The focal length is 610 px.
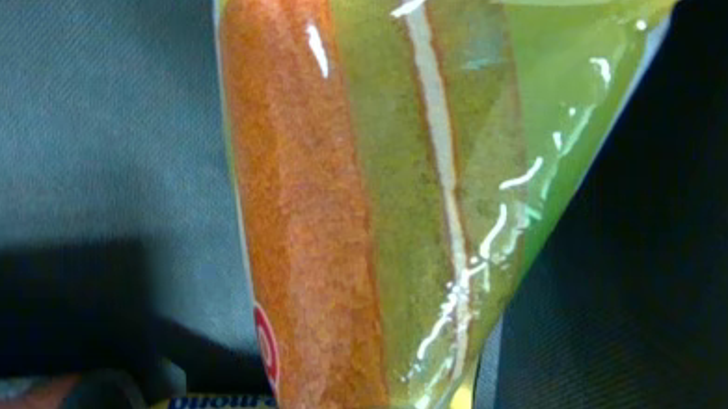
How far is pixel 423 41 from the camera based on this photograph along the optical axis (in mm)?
70

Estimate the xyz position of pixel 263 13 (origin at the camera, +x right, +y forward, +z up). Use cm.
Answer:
(-1.2, 7.2, 2.3)

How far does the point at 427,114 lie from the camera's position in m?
0.071

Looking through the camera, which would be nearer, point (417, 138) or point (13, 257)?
point (417, 138)

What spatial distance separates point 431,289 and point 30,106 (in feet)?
0.317

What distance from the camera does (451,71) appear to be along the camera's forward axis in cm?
7.1

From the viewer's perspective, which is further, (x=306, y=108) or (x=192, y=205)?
(x=192, y=205)

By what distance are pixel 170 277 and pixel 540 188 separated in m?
0.094

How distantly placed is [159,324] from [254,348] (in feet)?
0.074

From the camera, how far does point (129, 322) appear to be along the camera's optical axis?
140mm

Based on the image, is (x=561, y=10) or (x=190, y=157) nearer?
(x=561, y=10)

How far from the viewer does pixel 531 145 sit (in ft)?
0.237

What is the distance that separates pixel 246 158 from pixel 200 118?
0.055 metres

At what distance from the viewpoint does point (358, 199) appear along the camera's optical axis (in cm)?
7.3

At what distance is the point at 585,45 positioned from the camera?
7.0 cm

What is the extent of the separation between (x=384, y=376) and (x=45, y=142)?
94mm

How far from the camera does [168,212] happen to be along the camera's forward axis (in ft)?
0.436

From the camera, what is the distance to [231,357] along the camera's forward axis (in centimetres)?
14.4

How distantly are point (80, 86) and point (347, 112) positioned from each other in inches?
3.02

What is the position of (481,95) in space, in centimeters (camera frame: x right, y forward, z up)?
(1.4, 7.1, 1.3)

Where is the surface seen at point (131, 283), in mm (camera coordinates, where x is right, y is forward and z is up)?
(-53, 138, -18)
